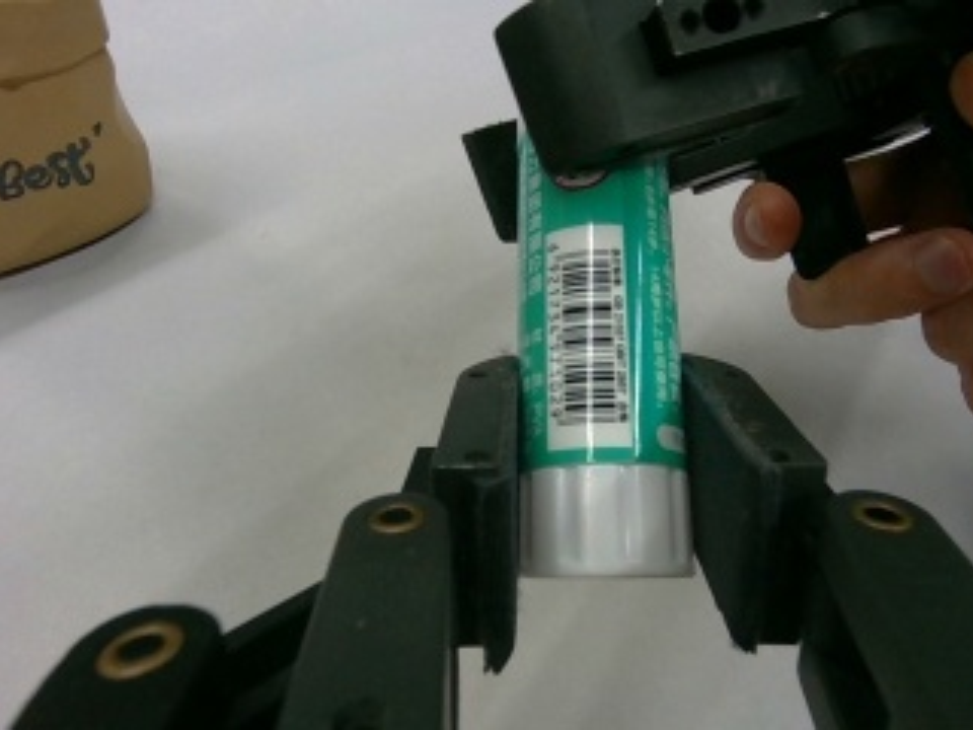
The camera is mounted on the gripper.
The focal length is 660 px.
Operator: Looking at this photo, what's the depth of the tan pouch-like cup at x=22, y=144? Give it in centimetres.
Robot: 18.0 cm, roughly.
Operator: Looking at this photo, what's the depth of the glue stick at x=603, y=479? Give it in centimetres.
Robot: 7.5 cm, roughly.
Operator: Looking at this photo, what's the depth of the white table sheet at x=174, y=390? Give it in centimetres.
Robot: 18.6 cm, roughly.
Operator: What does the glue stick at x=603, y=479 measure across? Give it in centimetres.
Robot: 1.9 cm wide.
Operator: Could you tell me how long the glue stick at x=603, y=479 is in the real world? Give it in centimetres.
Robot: Best guess, 5.0 cm.
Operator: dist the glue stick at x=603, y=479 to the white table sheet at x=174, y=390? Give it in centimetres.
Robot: ~15.8 cm
